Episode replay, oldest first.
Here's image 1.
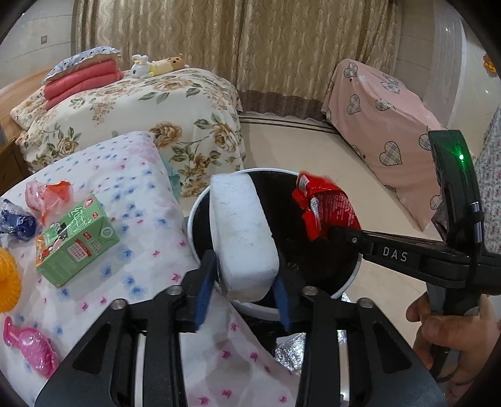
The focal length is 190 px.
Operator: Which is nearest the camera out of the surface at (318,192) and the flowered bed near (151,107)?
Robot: The surface at (318,192).
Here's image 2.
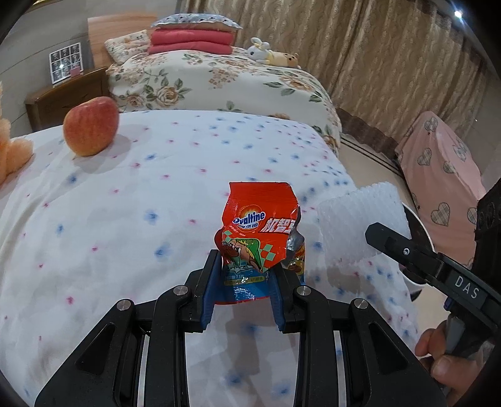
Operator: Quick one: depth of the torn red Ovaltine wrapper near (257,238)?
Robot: 4.3in.
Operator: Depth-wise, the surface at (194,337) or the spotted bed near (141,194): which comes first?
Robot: The surface at (194,337).
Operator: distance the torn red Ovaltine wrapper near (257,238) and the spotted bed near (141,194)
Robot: 5.6in.
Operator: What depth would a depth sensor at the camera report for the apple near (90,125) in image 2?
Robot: 6.8in.
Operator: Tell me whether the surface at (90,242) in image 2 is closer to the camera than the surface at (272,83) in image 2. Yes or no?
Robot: Yes.
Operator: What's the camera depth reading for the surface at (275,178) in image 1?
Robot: 11.0in.
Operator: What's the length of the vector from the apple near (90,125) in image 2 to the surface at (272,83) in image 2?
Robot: 31.6in.
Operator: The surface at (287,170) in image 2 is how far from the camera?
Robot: 9.9in.
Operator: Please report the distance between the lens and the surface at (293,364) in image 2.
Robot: 4.1in.
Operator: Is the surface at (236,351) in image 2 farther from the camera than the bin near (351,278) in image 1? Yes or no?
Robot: No.
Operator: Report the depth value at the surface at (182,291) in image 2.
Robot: 3.0in.
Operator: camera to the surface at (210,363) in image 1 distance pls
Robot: 3.6in.
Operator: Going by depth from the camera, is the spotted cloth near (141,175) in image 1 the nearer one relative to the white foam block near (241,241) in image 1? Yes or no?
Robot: No.
